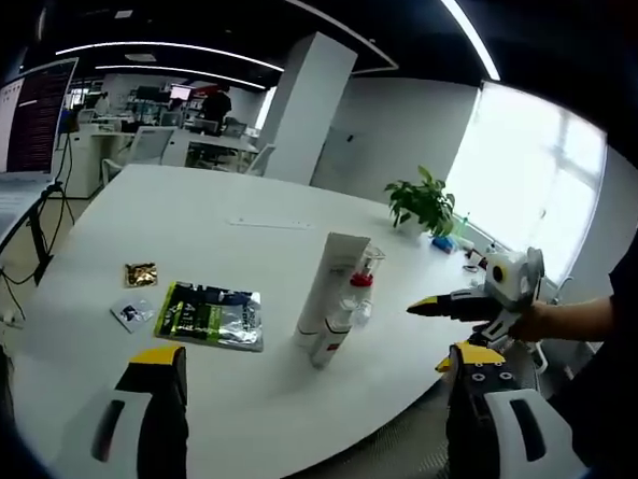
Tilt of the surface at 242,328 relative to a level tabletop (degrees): 1
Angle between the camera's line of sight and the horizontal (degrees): 23
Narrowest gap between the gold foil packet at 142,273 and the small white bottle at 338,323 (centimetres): 27.9
